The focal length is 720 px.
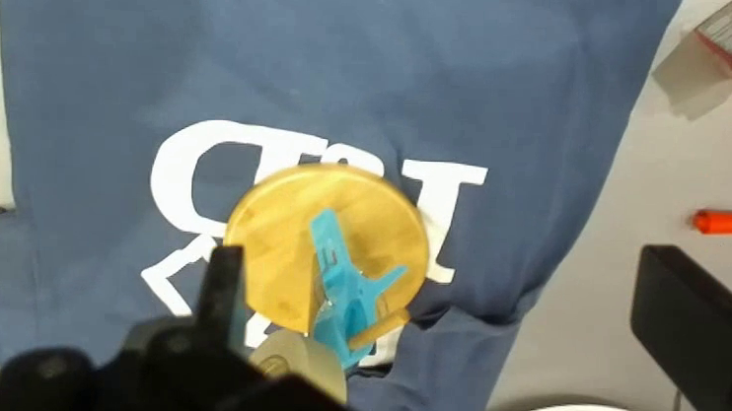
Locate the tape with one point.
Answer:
[309,363]

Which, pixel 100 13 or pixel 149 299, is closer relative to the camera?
pixel 100 13

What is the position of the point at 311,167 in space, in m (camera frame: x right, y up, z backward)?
(-0.041, 0.029, -0.534)

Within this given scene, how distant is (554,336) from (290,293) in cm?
22.8

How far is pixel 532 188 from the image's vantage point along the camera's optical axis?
54.9 cm

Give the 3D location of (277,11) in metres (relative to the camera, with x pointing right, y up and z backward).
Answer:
(-0.060, 0.131, -0.479)

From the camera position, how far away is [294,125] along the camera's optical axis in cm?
52.2

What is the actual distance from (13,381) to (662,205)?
534 mm

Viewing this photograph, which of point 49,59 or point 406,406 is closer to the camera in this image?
point 49,59

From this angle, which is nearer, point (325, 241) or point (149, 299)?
point (325, 241)

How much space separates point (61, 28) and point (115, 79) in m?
0.051

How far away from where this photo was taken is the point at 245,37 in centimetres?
48.9

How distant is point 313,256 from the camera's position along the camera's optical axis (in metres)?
0.559

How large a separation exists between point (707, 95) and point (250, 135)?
314 mm

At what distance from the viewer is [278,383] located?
98 mm

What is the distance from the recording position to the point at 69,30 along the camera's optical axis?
0.488m

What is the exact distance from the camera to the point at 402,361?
628mm

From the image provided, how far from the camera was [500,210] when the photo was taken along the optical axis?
558 millimetres
